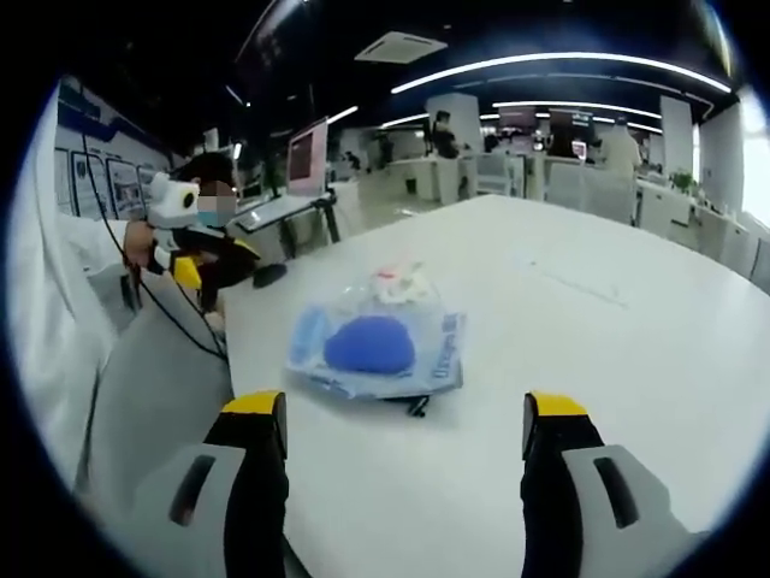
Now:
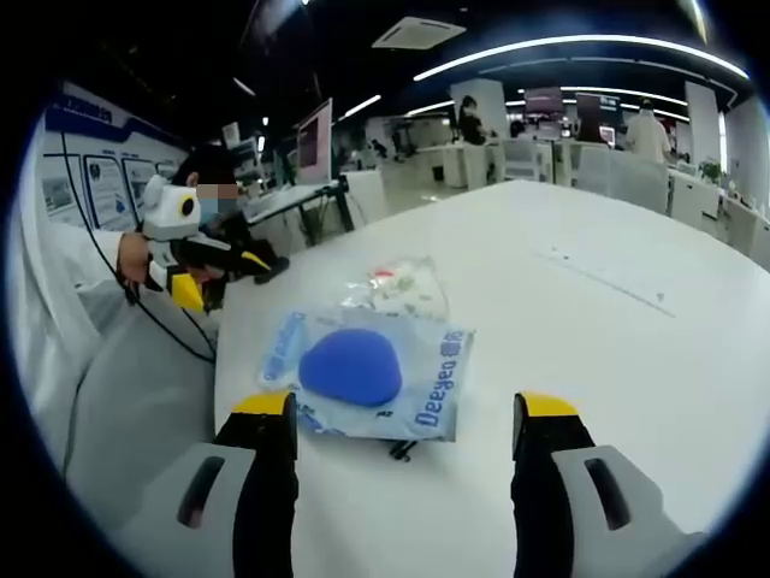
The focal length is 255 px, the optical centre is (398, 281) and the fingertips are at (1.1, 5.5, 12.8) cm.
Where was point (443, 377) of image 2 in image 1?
[447, 345]
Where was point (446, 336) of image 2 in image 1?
[445, 317]
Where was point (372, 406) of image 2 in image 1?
[392, 372]
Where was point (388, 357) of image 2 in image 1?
[402, 334]
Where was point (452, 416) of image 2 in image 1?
[458, 369]
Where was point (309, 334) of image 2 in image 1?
[331, 322]
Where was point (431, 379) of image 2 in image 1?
[438, 348]
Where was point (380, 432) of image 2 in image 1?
[405, 390]
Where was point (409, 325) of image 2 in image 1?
[417, 311]
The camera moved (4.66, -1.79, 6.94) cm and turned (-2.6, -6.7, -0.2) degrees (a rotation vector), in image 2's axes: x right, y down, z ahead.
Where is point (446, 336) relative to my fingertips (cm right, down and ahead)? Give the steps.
Match in image 1: (445, 317)
Lens distortion: small
Without the rotation = (445, 317) rotated by (2.6, 6.7, 0.2) degrees = (476, 306)
Parallax in x = 476 - 446 = 30 px
Pixels from centre = 476 - 398 = 78 px
Depth = (focal length * move right - pixels from centre * move ahead) / parallax = (255 * 4.66 - 78 * 6.94) / 30 = (1188.3 - 541.32) / 30 = 646.98 / 30 = 21.6 cm
Right of the camera ≈ 4.2 cm
Down from the camera ≈ 4.8 cm
Offset = (right, down, depth) - fingertips = (4.2, 4.8, 21.6) - (1.1, 5.5, 12.8) = (3.1, -0.7, 8.8) cm
Between the fingers? no
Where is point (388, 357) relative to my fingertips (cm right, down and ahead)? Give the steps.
Match in image 1: (402, 334)
Lens distortion: small
Without the rotation = (402, 334) rotated by (2.6, 6.7, 0.2) degrees = (432, 322)
Parallax in x = 432 - 388 = 44 px
Pixels from centre = 432 - 398 = 34 px
Depth = (focal length * move right - pixels from centre * move ahead) / parallax = (255 * 4.66 - 34 * 6.94) / 44 = (1188.3 - 235.96) / 44 = 952.34 / 44 = 21.6 cm
Right of the camera = (x - centre x) * depth / focal length = (388 - 398) * 21.6 / 255 = -0.8 cm
Down from the camera = (y - centre y) * depth / focal length = (357 - 281) * 21.6 / 255 = 6.4 cm
Offset = (right, down, depth) - fingertips = (-0.8, 6.4, 21.6) - (1.1, 5.5, 12.8) = (-1.9, 0.9, 8.8) cm
Between the fingers? no
